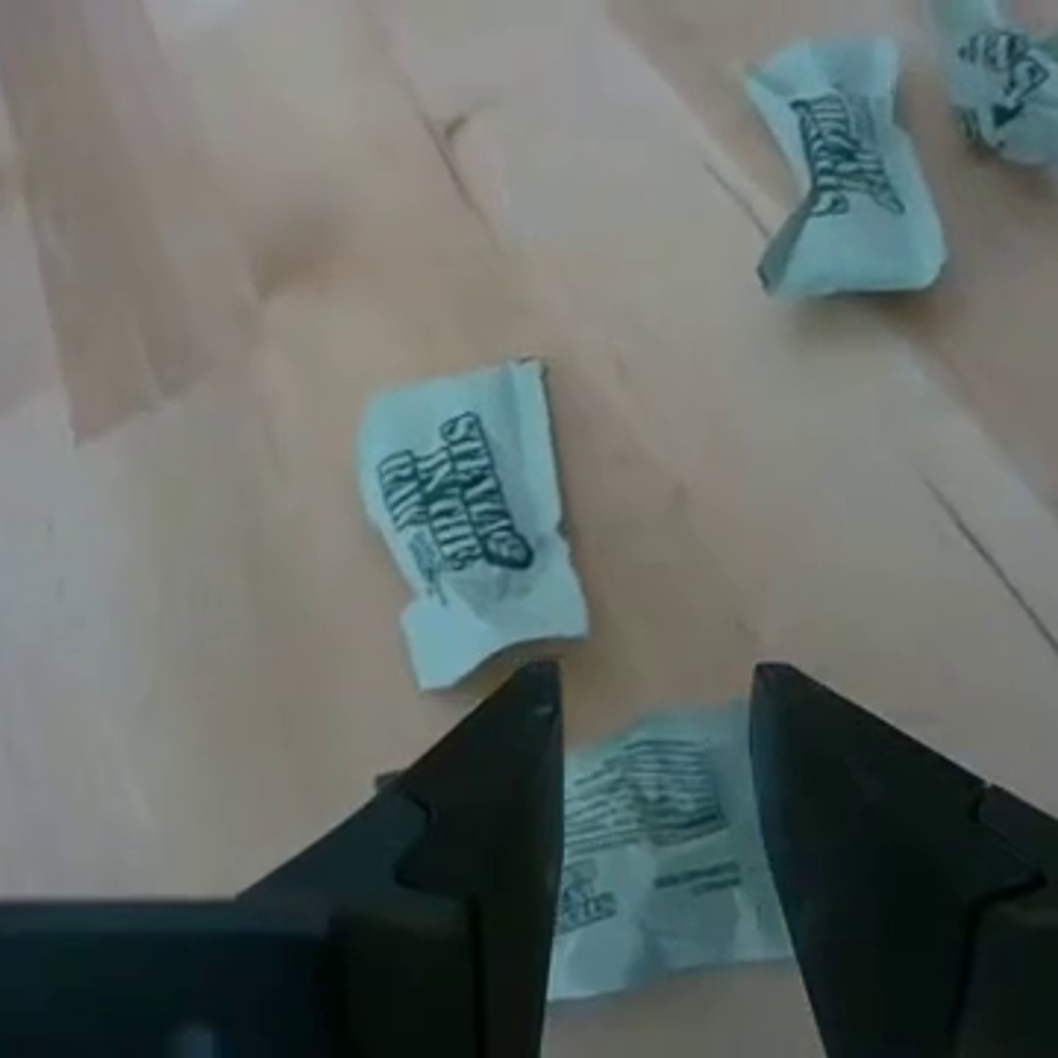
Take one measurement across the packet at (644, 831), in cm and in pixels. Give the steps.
True span: about 2.8 cm
Edge pixels: (627, 733), (669, 973)
Apparent span = sqrt((669 - 627)^2 + (973 - 733)^2) = 244 px
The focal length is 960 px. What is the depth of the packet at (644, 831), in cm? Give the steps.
Depth = focal length * true span / apparent span = 960 * 2.8 / 244 = 11.0 cm
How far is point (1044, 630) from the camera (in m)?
0.122
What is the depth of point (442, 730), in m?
0.135
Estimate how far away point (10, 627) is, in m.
0.162
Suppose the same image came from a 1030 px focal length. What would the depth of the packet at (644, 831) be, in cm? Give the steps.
Depth = focal length * true span / apparent span = 1030 * 2.8 / 244 = 11.8 cm
